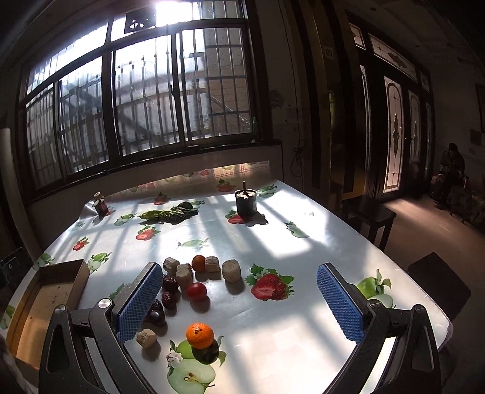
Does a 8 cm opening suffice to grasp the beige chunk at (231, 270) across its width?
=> yes
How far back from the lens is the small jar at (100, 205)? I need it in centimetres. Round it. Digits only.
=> 63
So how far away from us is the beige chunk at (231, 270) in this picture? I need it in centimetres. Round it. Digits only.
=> 29
